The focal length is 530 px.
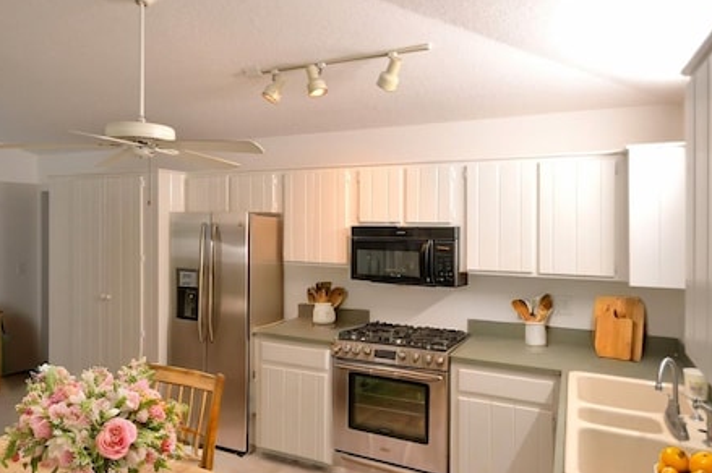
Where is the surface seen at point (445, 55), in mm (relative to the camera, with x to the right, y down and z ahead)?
(476, -969, 2775)

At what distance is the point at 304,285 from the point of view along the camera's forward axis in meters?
4.35

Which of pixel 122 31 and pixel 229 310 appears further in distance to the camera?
pixel 229 310

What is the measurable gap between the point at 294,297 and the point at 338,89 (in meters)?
1.81

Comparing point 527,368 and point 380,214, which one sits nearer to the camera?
point 527,368

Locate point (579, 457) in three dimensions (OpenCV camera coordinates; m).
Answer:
(0.86, 0.84, 2.11)

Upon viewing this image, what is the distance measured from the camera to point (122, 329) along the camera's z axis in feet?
14.3

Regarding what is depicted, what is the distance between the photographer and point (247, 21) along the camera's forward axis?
8.72 ft

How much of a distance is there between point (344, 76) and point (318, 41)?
0.45 meters

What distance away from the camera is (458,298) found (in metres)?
3.77

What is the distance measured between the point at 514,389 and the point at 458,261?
2.69ft

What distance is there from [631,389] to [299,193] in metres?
2.43

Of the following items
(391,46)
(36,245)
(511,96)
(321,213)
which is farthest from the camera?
(36,245)

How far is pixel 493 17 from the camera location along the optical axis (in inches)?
88.2

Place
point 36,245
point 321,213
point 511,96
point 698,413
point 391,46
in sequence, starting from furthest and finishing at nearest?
point 36,245 > point 321,213 > point 511,96 > point 391,46 > point 698,413

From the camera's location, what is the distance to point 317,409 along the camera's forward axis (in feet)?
11.9

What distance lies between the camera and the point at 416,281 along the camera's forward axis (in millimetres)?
3452

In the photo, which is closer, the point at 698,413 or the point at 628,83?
the point at 698,413

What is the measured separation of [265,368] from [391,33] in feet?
7.98

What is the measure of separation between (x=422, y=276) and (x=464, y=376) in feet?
2.16

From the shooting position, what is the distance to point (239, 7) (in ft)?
8.34

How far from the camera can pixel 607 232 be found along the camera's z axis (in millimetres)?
3037

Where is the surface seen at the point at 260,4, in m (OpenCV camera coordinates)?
(-0.46, -1.13, 2.49)
